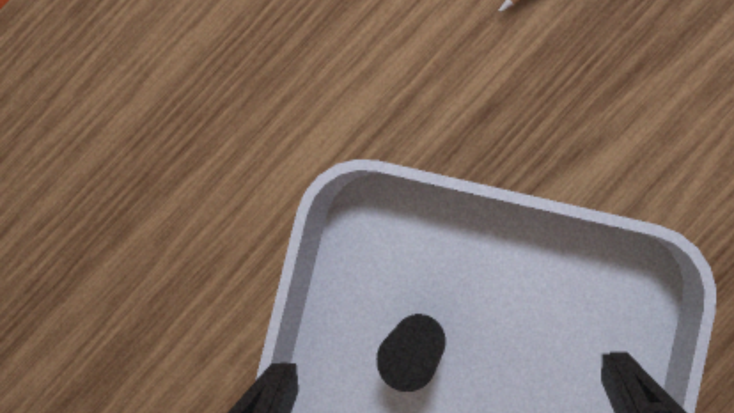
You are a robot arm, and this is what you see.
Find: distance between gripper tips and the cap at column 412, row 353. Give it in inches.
Around 2.3 inches to the cap at column 412, row 353.
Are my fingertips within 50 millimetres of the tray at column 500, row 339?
no
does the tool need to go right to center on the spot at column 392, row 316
no
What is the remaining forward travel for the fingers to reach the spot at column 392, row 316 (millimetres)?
Estimated 82 millimetres.
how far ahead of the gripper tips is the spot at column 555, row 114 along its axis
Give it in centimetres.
Approximately 10.2 centimetres.
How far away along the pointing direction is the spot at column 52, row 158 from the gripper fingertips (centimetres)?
It's 11.5 centimetres.
